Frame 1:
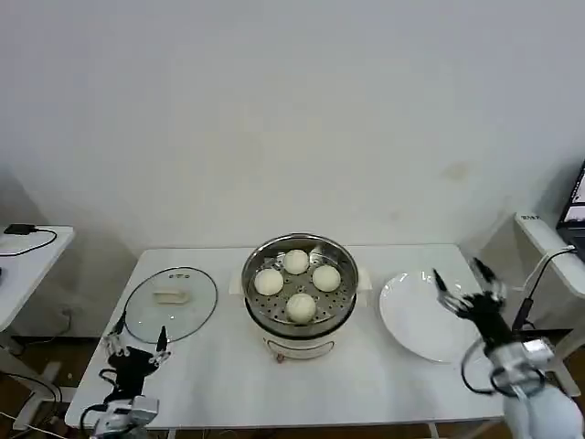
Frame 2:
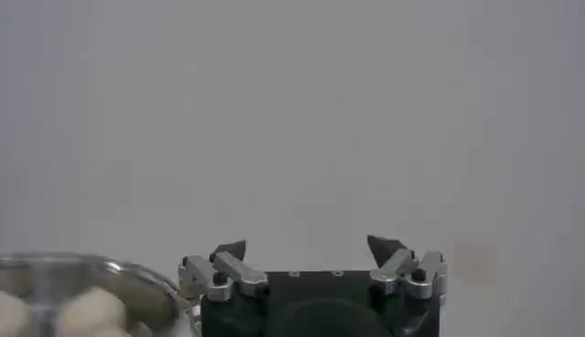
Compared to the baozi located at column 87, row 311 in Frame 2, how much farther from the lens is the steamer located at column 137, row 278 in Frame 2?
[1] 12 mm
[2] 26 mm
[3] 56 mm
3
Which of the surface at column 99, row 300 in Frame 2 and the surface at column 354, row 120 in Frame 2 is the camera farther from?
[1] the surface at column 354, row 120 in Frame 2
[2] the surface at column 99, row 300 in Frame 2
1
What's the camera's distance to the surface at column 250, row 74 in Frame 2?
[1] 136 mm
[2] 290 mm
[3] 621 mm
3
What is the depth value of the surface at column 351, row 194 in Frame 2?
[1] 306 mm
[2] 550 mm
2
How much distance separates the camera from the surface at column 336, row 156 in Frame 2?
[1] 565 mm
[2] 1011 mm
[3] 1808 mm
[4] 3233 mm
1
